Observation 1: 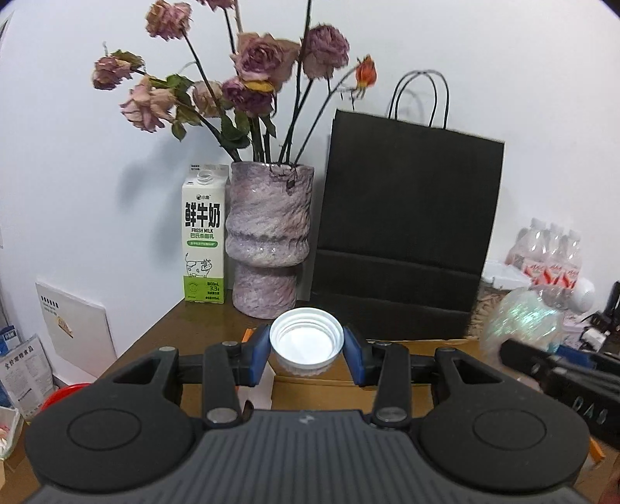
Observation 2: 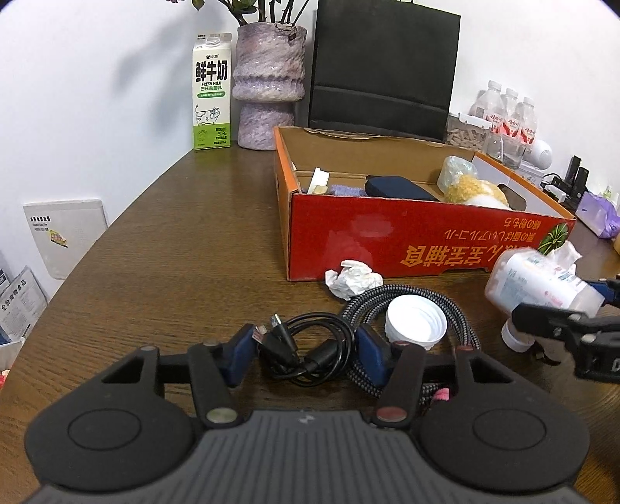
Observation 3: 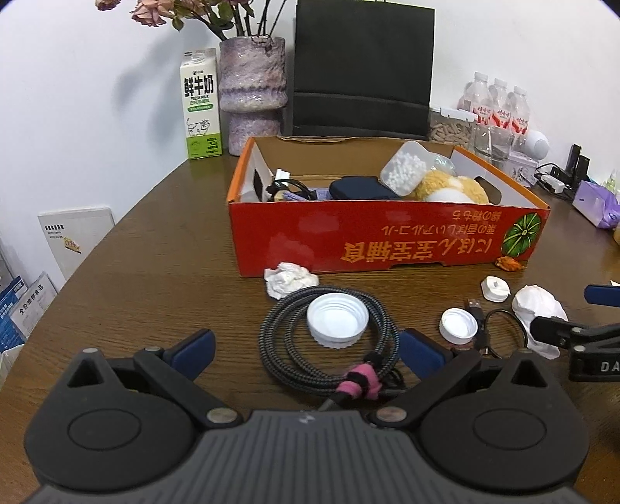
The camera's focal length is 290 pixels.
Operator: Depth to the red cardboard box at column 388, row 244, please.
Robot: ~23.4 cm
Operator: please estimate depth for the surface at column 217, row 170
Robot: ~47.7 cm
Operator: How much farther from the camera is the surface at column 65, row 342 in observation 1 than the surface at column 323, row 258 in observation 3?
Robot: 51.1 cm
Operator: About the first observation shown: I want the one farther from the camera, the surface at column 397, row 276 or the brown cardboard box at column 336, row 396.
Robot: the surface at column 397, row 276
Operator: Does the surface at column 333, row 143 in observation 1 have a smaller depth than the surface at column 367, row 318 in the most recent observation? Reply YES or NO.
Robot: NO
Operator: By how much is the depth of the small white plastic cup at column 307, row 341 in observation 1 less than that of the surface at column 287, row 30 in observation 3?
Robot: 32.8 cm
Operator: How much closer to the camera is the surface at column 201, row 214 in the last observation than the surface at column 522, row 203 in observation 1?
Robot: 9.8 cm
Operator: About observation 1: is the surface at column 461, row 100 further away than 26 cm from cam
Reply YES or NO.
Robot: YES
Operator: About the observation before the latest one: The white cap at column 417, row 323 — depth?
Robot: ~16.8 cm
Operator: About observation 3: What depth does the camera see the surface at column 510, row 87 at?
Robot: ~48.7 cm
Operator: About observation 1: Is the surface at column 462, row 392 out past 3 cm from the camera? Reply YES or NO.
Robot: YES
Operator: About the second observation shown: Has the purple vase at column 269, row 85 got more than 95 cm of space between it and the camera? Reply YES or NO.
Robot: NO
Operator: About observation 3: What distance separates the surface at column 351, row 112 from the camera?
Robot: ~48.1 cm
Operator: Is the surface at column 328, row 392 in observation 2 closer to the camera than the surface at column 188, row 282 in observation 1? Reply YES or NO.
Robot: YES
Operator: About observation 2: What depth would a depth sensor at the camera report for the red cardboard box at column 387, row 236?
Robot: ~19.8 cm
